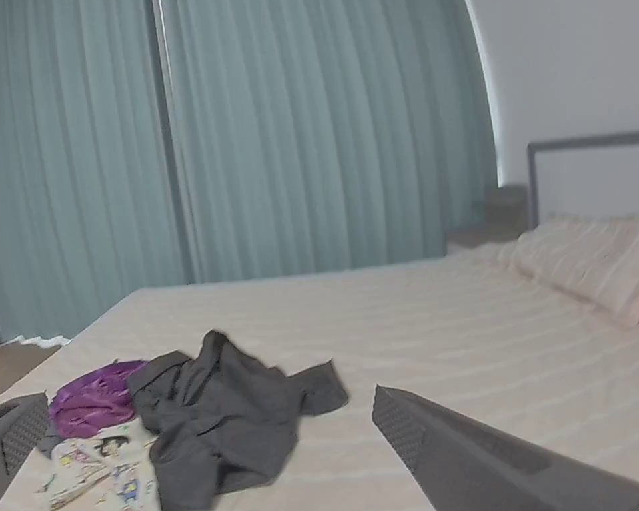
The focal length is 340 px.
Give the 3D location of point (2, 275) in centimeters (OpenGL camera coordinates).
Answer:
(-205.5, -18.2, -163.0)

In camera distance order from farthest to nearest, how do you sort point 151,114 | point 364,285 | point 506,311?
point 151,114 > point 364,285 > point 506,311

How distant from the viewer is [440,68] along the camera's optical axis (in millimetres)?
1743

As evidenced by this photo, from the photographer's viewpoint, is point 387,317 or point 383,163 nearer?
point 387,317

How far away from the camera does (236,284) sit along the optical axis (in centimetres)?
148.4

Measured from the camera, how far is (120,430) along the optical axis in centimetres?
47.0

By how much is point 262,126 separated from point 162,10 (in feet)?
2.848

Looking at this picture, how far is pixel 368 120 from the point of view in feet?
5.689

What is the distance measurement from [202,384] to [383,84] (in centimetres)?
167.9

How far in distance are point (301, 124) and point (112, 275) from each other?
4.453ft

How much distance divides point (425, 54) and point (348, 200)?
89.7 cm

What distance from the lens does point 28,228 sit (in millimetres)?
1601

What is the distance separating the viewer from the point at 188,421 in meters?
0.472

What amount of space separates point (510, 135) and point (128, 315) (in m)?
1.986

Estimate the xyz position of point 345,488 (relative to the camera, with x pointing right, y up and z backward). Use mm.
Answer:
(55, -325, -453)

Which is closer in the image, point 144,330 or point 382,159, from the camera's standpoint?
point 144,330

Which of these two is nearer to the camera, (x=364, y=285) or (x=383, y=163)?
(x=364, y=285)

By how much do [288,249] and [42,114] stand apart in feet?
5.464

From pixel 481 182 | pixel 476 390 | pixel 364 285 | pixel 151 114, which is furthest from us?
pixel 481 182

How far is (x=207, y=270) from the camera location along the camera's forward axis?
1777mm

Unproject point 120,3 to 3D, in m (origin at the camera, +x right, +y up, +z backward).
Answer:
(-1.016, 1.431, -1.396)

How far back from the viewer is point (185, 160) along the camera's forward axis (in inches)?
64.32

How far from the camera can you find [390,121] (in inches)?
68.98
